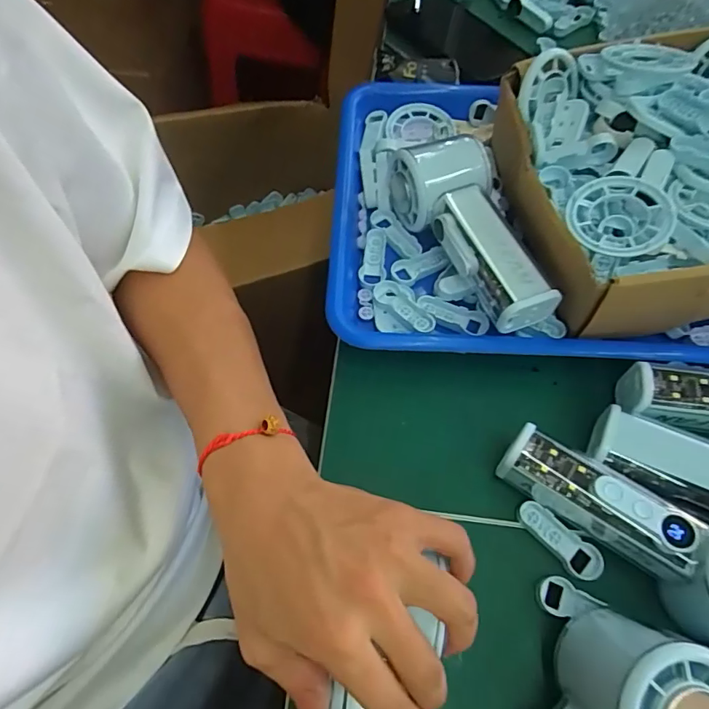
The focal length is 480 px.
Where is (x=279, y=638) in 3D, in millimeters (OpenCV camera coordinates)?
(-31, 116, 196)

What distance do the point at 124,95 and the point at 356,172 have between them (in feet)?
0.585

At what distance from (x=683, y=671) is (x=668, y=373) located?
0.158 metres

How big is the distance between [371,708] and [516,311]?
0.215 metres

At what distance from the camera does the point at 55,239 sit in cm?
20.6

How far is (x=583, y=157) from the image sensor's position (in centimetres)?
32.1

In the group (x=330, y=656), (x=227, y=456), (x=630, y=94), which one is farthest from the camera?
(x=630, y=94)

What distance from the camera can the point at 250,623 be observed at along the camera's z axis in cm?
20.2

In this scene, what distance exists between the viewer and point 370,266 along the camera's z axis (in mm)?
359

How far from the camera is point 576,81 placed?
13.66 inches

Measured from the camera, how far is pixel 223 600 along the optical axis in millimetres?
310

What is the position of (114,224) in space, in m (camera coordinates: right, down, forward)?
(-0.127, -0.069, 0.256)

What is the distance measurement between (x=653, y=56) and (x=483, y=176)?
0.436 feet

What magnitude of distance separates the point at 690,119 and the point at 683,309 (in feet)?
0.385

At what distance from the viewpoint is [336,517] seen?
0.212m

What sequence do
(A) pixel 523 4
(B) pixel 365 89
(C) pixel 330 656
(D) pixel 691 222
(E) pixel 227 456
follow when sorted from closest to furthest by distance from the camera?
(C) pixel 330 656, (E) pixel 227 456, (D) pixel 691 222, (B) pixel 365 89, (A) pixel 523 4

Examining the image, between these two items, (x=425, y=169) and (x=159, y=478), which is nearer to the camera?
(x=159, y=478)

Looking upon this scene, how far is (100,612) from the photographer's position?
0.229 metres

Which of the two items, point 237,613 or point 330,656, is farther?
point 237,613

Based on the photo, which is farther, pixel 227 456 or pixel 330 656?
pixel 227 456

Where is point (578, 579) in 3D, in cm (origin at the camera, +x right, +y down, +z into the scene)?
(12.2, 12.2, 26.5)

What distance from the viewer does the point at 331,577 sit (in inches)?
7.57

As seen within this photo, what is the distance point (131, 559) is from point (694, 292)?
339 millimetres
